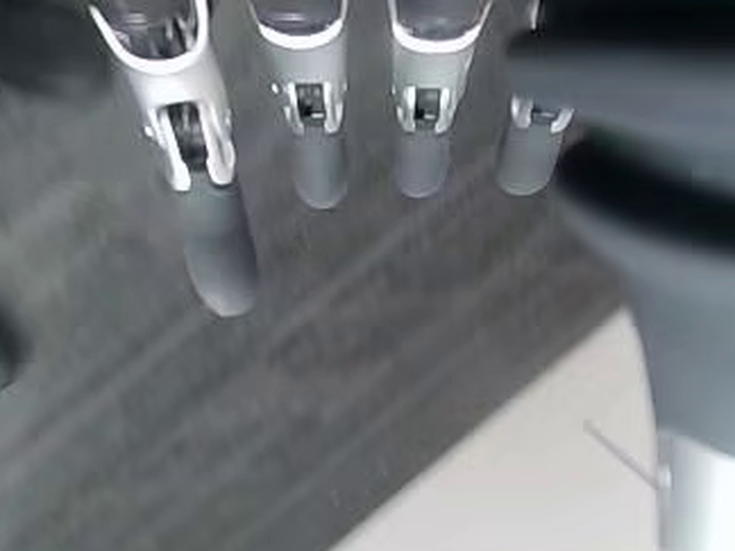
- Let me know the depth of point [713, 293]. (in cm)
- 6.2 cm
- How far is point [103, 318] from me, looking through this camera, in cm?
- 66.7 cm
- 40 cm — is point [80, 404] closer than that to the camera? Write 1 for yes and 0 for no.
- 0
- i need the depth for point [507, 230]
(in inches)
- 29.2 in
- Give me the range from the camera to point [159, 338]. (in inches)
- 27.0 in
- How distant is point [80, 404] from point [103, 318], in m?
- 0.090 m
